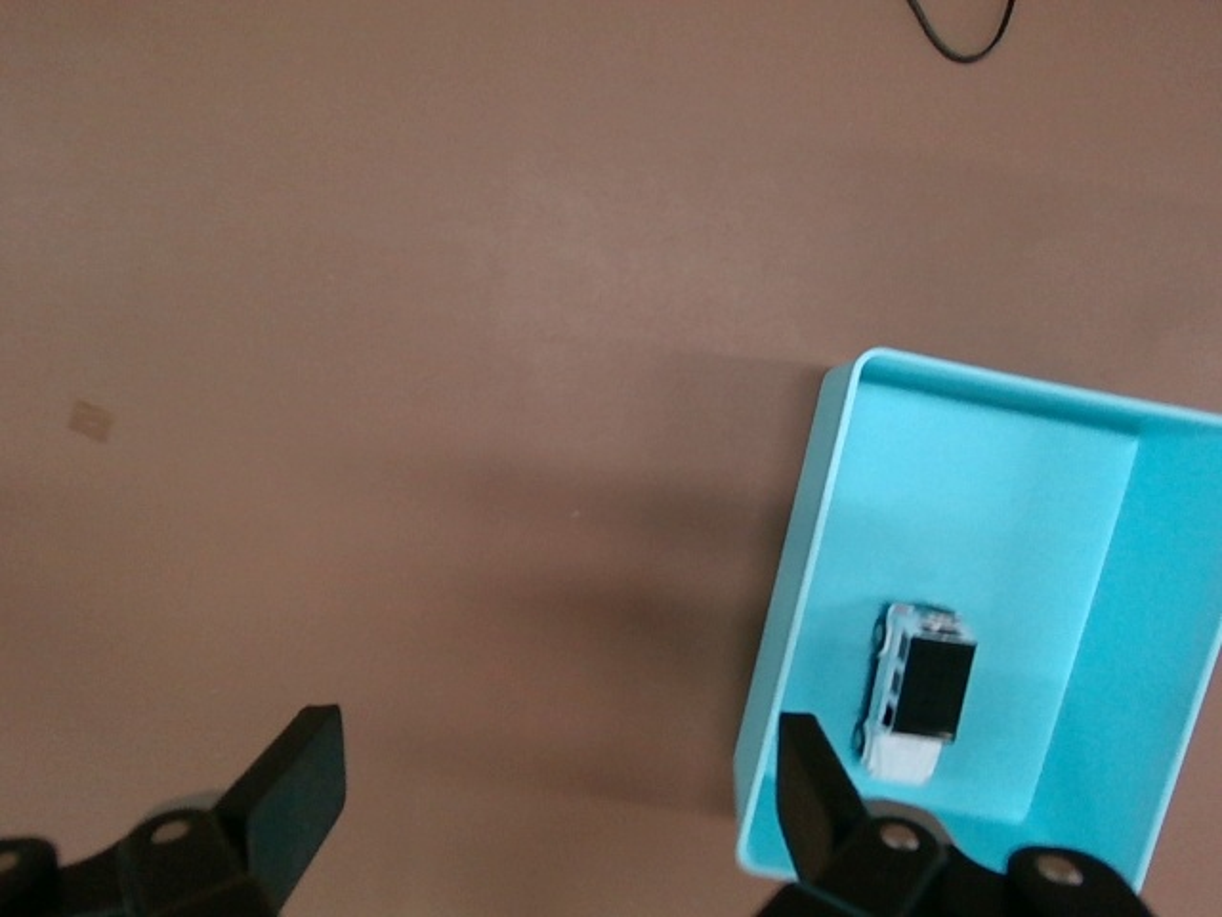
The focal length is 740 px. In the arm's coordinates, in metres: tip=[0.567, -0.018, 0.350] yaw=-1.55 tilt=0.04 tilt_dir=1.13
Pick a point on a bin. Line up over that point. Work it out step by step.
Bin: pixel (787, 612)
Going straight down, the gripper lands at: (615, 497)
Gap right in the picture ~ 0.105 m
Gap up in the picture ~ -0.060 m
Picture right, in the arm's axes = (cos(yaw), sin(yaw)) = (cos(-1.55), sin(-1.55)) = (0.021, -1.000)
Picture up, in the arm's axes = (-sin(yaw), cos(yaw)) = (1.000, 0.021)
Move = gap right * picture right + gap up * picture up = 0.105 * (0.021, -1.000) + (-0.060) * (1.000, 0.021) = (-0.058, -0.106) m
Target = tip + move = (0.567, -0.018) + (-0.058, -0.106) = (0.509, -0.124) m
Distance to move = sqrt((-0.058)**2 + (-0.106)**2) = 0.121 m
Lined up to begin with (within 0.02 m)? 0.121 >= 0.02, so no
